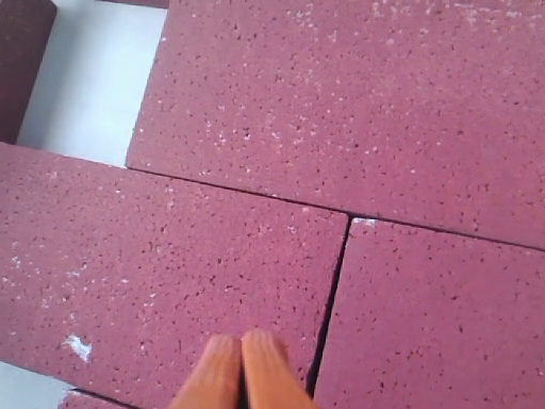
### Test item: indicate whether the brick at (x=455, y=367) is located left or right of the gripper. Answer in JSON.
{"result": "right"}

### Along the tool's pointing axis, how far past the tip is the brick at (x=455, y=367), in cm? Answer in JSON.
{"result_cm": 9.5}

